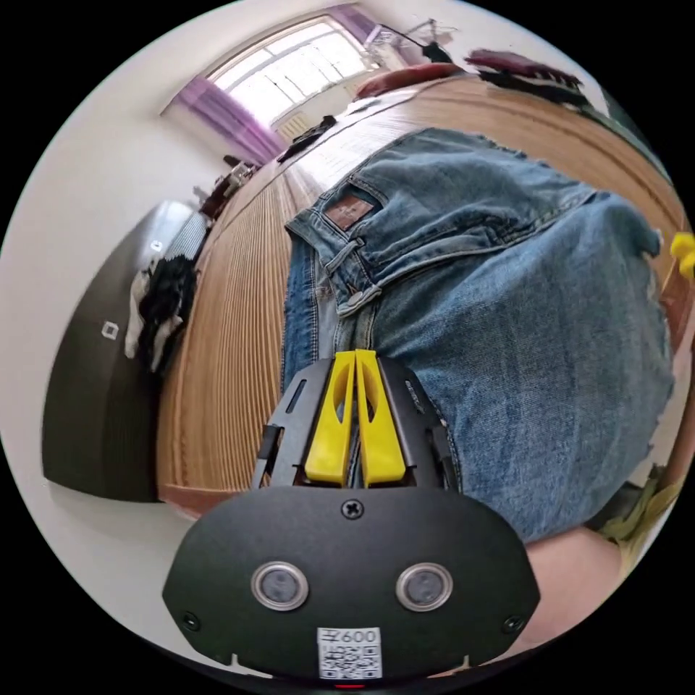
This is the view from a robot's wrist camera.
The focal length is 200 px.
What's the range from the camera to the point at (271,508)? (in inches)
1.8 in
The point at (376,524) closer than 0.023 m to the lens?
No
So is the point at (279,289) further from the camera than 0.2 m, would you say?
Yes
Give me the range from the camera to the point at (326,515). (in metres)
0.045 m
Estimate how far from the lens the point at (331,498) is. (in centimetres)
4.9 cm
